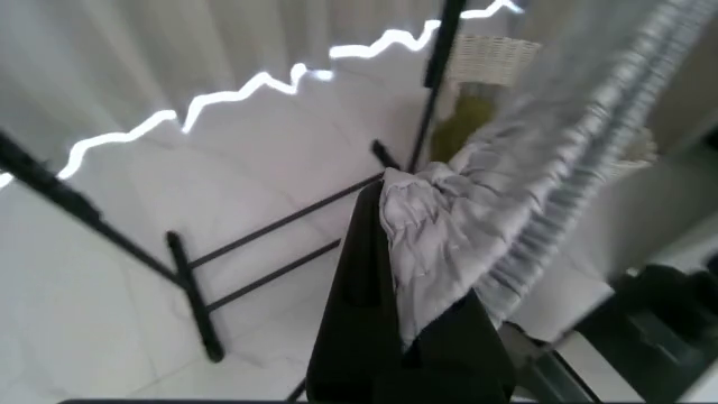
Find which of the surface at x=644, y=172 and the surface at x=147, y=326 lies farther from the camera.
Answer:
The surface at x=644, y=172.
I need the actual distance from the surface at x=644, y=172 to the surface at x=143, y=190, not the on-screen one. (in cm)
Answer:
Roughly 172.4 cm.
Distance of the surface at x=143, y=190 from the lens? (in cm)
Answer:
Roughly 117.1 cm.
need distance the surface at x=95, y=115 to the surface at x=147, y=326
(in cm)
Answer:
Roughly 70.2 cm.
